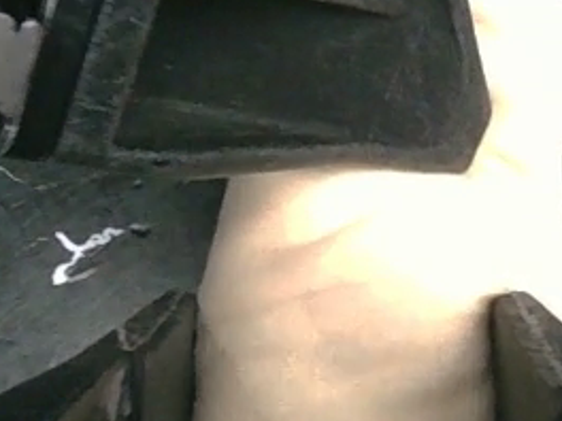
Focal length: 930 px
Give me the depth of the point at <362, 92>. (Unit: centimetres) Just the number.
12.8

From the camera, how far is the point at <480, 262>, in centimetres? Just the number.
14.1

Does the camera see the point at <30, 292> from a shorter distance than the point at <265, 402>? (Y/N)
N.

